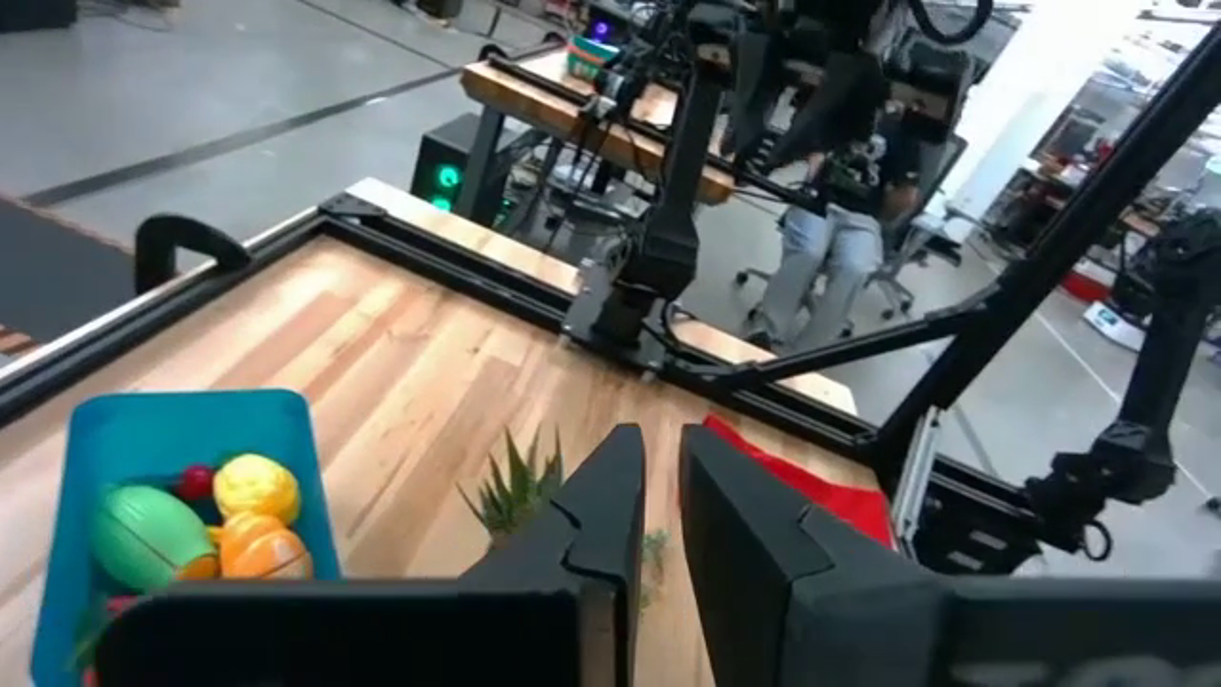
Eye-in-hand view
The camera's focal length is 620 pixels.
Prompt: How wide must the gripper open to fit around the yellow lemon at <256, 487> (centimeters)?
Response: 5.1 centimeters

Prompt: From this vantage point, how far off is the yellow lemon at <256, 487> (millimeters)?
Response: The camera is 383 millimeters from the yellow lemon at <256, 487>.

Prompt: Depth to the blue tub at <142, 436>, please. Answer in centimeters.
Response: It's about 39.2 centimeters away.

